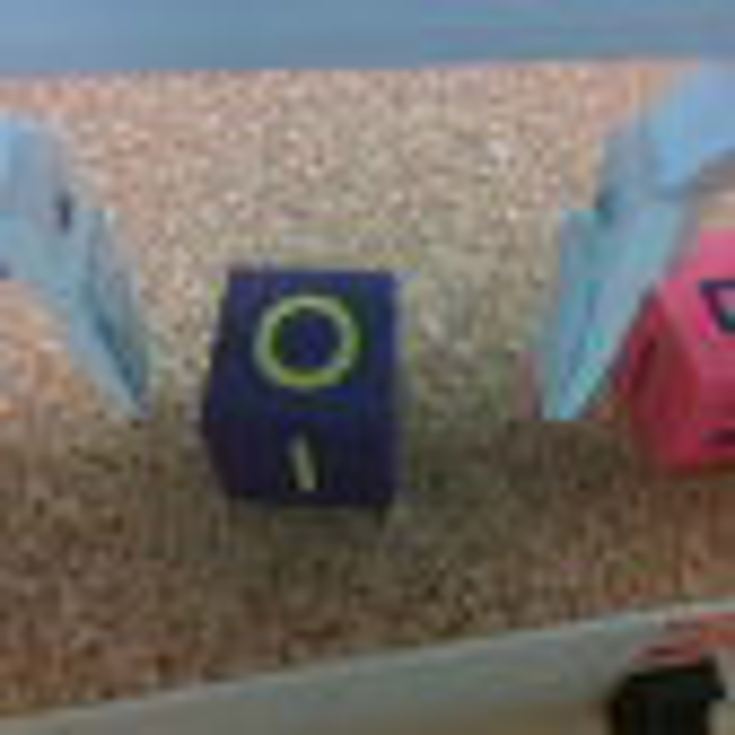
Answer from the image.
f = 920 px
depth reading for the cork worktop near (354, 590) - 7.1 inches.
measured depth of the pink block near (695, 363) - 6.5 inches.
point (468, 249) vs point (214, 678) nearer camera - Point (214, 678).
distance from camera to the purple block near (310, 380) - 6.3 inches.
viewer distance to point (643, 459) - 7.6 inches.
